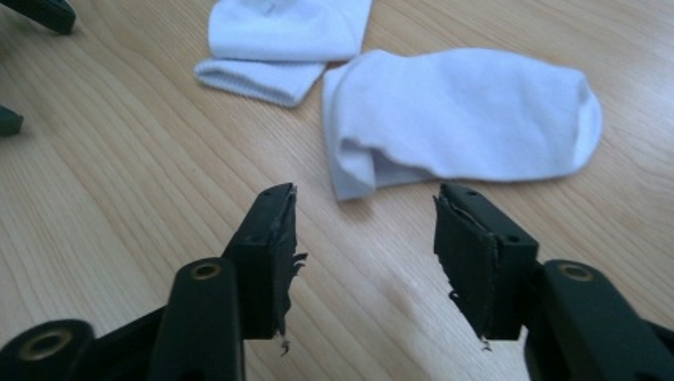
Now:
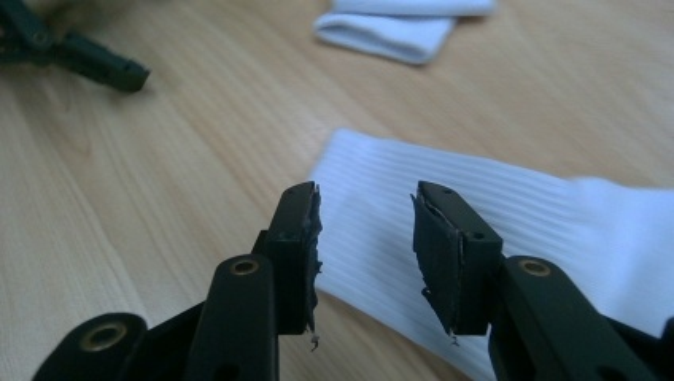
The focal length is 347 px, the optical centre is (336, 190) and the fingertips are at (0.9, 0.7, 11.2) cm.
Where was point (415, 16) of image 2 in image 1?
[288, 62]
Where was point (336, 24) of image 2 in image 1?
[214, 70]
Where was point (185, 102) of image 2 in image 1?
[66, 145]
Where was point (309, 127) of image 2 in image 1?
[184, 169]
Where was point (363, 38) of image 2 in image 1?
[239, 83]
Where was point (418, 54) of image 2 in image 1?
[289, 98]
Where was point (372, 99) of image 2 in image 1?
[246, 141]
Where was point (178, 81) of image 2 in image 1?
[62, 124]
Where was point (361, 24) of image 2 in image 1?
[235, 70]
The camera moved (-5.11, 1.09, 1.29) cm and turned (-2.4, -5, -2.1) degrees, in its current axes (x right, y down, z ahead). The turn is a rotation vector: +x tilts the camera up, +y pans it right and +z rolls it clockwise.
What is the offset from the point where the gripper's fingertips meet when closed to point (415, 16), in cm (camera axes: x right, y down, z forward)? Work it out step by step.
In image 1: (288, 62)
Lens distortion: small
Without the rotation = (288, 62) rotated by (2.4, 5, 2.1) degrees = (323, 45)
Shift in x = 323 - 415 = -92 px
Pixels from centre = 323 - 336 = -13 px
Depth = (focal length * move right - pixels from centre * move ahead) / shift = (347 * (-5.11) - (-13) * 1.29) / (-92) = (-1773.17 - (-16.77)) / (-92) = -1756.4 / (-92) = 19.1 cm
Right of the camera = (x - centre x) * depth / focal length = (415 - 336) * 19.1 / 347 = 4.3 cm
Down from the camera = (y - centre y) * depth / focal length = (16 - 190) * 19.1 / 347 = -9.6 cm
From the fingertips = (right, down, depth) - fingertips = (4.3, -9.6, 19.1) - (0.9, 0.7, 11.2) = (3.4, -10.3, 7.9) cm
Between the fingers? no
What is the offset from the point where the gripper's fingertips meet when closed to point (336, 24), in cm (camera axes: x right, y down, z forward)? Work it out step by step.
In image 1: (214, 70)
Lens distortion: small
Without the rotation = (214, 70) rotated by (2.4, 5, 2.1) degrees = (250, 53)
Shift in x = 250 - 336 = -86 px
Pixels from centre = 250 - 336 = -86 px
Depth = (focal length * move right - pixels from centre * move ahead) / shift = (347 * (-5.11) - (-86) * 1.29) / (-86) = (-1773.17 - (-110.94)) / (-86) = -1662.23 / (-86) = 19.3 cm
Right of the camera = (x - centre x) * depth / focal length = (336 - 336) * 19.3 / 347 = 0.0 cm
Down from the camera = (y - centre y) * depth / focal length = (24 - 190) * 19.3 / 347 = -9.2 cm
From the fingertips = (right, down, depth) - fingertips = (0.0, -9.2, 19.3) - (0.9, 0.7, 11.2) = (-0.9, -9.9, 8.1) cm
Between the fingers? no
